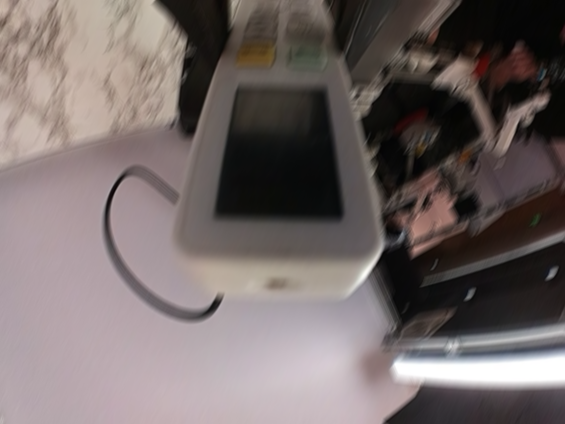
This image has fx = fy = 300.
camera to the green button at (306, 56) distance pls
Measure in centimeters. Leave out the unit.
8

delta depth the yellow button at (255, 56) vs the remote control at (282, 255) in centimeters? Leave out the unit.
3

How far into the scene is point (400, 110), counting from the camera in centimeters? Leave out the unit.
233

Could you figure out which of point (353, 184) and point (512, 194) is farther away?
point (512, 194)

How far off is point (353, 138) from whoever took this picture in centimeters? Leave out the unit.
6

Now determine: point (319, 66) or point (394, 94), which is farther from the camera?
point (394, 94)

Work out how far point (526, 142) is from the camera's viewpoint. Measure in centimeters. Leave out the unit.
253

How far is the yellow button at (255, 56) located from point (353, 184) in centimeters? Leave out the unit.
5

